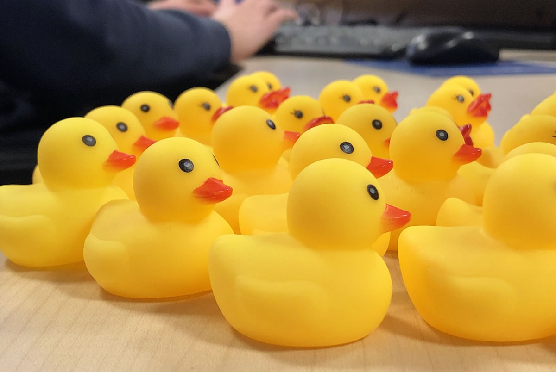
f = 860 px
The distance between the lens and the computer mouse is 975 millimeters.
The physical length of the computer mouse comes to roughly 106 millimeters.
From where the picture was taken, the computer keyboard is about 1172 millimeters away.
